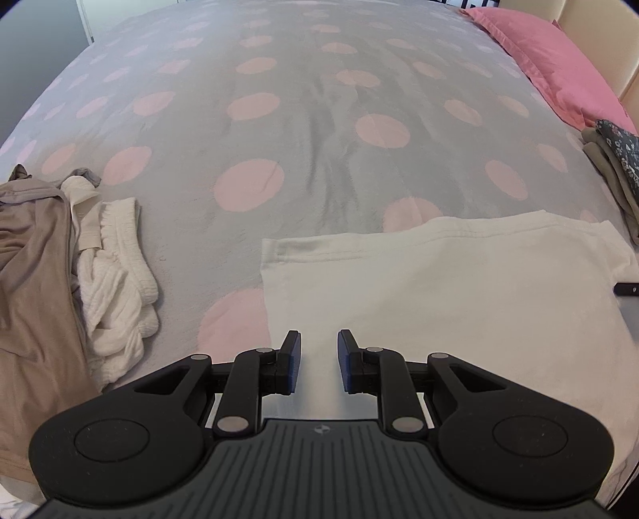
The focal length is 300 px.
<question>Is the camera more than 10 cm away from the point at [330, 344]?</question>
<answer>Yes.</answer>
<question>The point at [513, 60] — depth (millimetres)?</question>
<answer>641 mm.</answer>
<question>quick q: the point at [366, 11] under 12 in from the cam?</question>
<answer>No.</answer>
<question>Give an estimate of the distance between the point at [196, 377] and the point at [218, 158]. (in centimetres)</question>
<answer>29.3 cm.</answer>
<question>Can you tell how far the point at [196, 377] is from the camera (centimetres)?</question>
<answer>8.0 cm.</answer>
